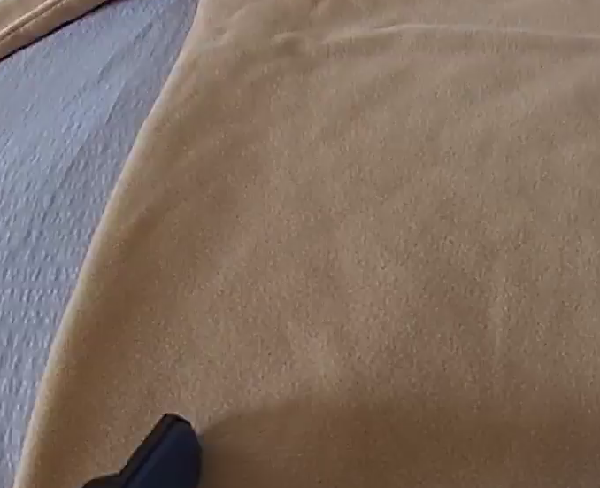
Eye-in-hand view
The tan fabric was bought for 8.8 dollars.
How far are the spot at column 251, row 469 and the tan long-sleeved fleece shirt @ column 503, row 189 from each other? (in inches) 3.8 inches.
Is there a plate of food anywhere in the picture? No, there is no plate of food in the picture.
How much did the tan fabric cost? The tan fabric cost 8.8 dollars.
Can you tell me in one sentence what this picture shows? A tan, soft-looking piece of fabric lies spread over a textured grey-blue surface, with a dark gripper tip poking in at the bottom left.
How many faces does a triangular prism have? A triangular prism has five faces.
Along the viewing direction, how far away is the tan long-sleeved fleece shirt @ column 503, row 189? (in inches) 5.5 inches.
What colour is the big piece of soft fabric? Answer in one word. Tan
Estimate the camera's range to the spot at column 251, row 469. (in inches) 4.4 inches.
